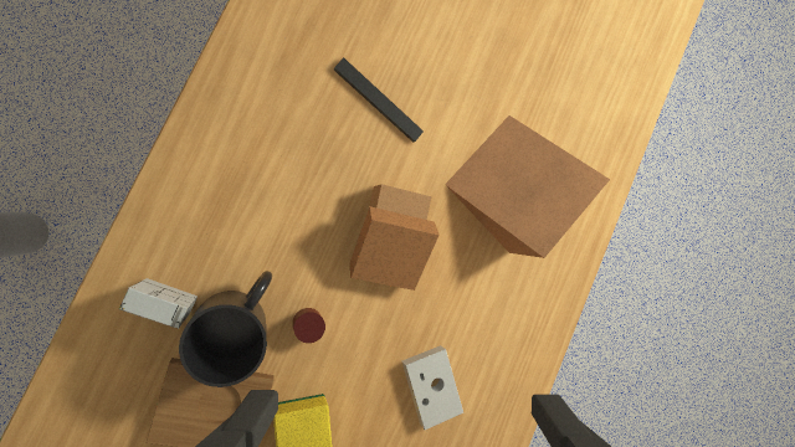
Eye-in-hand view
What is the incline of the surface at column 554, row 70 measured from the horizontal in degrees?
0 degrees
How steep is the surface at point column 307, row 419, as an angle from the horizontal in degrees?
0 degrees
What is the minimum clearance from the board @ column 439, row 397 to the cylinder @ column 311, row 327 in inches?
4.2 in
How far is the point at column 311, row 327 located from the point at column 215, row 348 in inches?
4.1 in
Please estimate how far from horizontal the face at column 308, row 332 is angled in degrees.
0 degrees
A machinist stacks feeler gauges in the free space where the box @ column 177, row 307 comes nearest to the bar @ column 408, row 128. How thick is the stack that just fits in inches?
11.3 in
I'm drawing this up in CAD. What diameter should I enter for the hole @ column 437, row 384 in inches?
0.7 in
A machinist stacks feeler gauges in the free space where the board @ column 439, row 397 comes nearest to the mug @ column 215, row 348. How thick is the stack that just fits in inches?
6.4 in
